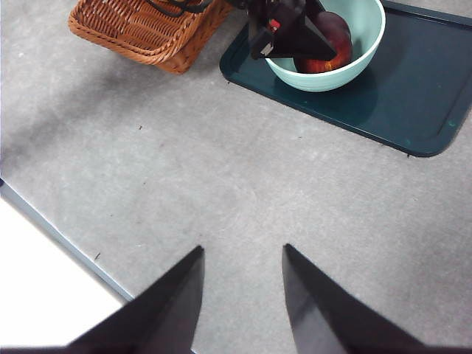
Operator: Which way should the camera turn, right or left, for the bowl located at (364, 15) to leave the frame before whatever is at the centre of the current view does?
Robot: Left.
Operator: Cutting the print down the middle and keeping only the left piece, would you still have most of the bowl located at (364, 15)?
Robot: No.
